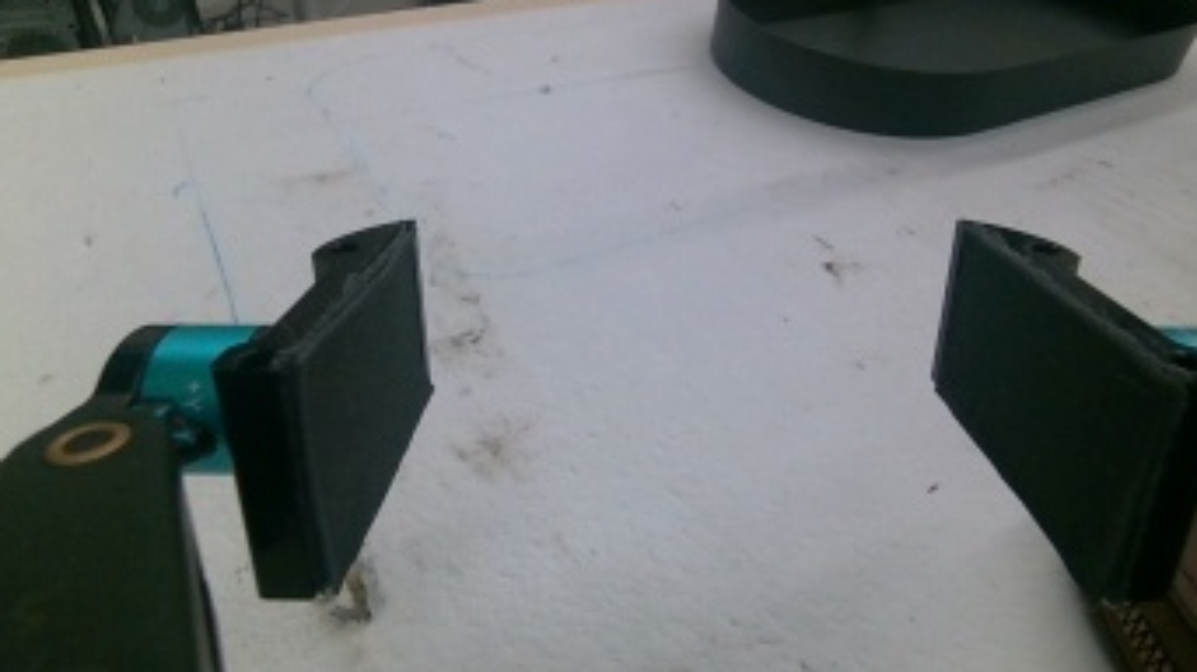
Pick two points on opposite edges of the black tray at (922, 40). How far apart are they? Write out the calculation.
Actual size ≈ 24.5 cm
Edges: (712, 38), (1191, 38)
Size in the image = 1191 − 712 = 479 px
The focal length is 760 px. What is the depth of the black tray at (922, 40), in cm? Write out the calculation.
Distance = focal length × actual size ÷ size in the image = 760 × 24.5 ÷ 479 = 38.9 cm
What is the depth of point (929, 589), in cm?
15.7
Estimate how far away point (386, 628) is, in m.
0.142
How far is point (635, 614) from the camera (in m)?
0.148
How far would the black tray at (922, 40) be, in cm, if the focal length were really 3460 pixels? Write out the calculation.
Distance = focal length × actual size ÷ size in the image = 3460 × 24.5 ÷ 479 = 177.0 cm
